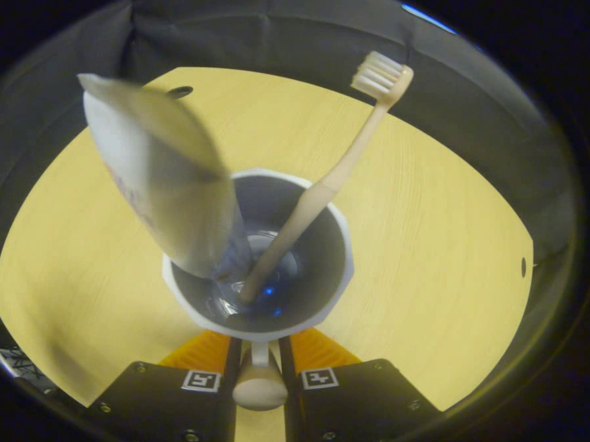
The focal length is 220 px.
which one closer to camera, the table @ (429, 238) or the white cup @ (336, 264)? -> white cup
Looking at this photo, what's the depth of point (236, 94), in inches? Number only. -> 11
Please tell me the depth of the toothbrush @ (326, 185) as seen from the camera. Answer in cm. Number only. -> 8
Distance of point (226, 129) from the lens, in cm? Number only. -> 24
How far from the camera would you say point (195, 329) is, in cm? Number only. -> 15
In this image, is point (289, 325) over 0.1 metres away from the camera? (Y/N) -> N.
